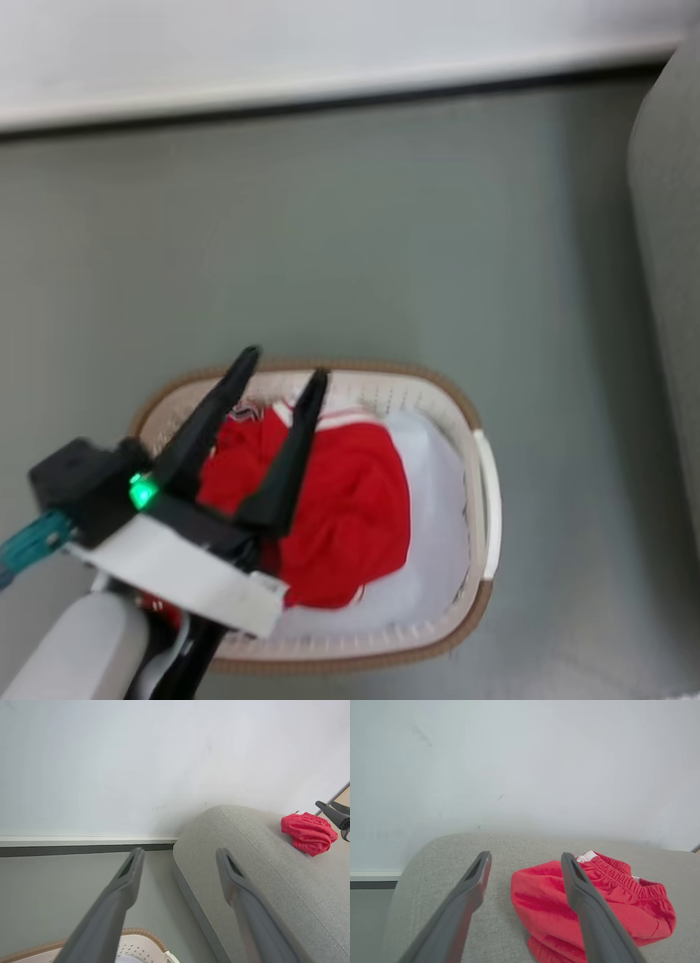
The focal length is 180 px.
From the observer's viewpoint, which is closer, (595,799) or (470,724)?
(470,724)

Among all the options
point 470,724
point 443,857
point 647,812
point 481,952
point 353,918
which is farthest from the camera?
point 647,812

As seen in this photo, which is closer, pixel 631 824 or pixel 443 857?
pixel 443 857

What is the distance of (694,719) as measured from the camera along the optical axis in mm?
394

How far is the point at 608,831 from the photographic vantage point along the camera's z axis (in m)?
0.582

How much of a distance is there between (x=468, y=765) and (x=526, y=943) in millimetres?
324

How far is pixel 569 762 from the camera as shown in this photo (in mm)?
400

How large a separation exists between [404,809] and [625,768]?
51.9 centimetres

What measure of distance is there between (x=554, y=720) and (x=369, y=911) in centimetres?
63.0

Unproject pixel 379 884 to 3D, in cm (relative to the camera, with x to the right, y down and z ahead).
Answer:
(-41.4, 14.8, 48.6)

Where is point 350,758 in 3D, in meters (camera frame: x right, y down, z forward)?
(-0.298, -0.124, 0.300)

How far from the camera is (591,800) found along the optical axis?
0.481 m

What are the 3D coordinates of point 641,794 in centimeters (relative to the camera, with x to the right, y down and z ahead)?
(33.6, -10.6, 50.9)

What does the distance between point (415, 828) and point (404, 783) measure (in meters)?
0.111

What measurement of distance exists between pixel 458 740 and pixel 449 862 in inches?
8.56

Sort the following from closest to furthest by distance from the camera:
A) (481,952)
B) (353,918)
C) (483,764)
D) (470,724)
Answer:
1. (481,952)
2. (470,724)
3. (483,764)
4. (353,918)

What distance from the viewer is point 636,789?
0.492 m

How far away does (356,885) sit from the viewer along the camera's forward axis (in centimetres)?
46.6

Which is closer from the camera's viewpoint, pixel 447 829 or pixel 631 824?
pixel 447 829

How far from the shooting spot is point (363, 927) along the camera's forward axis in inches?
16.07

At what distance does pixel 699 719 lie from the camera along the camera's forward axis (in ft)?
1.304

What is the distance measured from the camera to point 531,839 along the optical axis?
330 millimetres

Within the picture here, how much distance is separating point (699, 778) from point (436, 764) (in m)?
0.718
